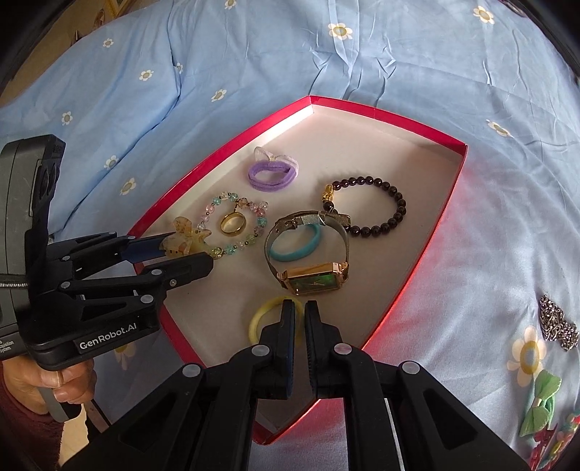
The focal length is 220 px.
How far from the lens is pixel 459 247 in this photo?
132 mm

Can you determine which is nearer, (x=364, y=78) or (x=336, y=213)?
(x=336, y=213)

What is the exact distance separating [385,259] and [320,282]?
0.05 metres

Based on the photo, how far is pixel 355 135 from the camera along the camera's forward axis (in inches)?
8.85

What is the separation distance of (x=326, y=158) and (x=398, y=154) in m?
0.08

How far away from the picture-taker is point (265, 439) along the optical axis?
7.8 centimetres

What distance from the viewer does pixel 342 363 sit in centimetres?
7.1

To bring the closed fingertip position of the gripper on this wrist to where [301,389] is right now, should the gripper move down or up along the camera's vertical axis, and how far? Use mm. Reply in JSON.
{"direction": "down", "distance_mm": 42}

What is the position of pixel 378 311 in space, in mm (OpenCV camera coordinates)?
(50, 38, 122)

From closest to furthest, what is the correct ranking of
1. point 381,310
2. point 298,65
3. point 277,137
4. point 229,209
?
point 381,310 → point 229,209 → point 277,137 → point 298,65

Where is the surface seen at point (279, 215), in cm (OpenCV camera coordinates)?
(-1.3, -2.7, 18.0)

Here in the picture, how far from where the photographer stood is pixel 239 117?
34.0 cm

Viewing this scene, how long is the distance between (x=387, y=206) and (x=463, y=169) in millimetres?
112

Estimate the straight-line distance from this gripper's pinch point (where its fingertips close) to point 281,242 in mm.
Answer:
55

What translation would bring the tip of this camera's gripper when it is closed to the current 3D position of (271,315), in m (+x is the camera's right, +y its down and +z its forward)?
(-0.015, 0.005, 0.005)

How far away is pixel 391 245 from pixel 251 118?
0.31 meters

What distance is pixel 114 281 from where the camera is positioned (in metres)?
0.09

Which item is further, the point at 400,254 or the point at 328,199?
the point at 328,199

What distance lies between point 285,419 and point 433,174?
228mm

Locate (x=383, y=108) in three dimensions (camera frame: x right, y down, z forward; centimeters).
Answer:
(12.0, -18.9, 23.9)

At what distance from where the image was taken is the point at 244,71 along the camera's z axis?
1.301 feet

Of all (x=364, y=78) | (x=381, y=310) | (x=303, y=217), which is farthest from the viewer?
(x=364, y=78)

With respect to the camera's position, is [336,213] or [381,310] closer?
[381,310]

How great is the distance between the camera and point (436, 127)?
19.6 cm

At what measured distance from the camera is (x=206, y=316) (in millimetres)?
142

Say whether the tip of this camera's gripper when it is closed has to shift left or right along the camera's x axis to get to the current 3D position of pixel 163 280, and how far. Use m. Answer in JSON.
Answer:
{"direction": "left", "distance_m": 0.078}

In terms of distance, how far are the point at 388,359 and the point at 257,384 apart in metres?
0.08
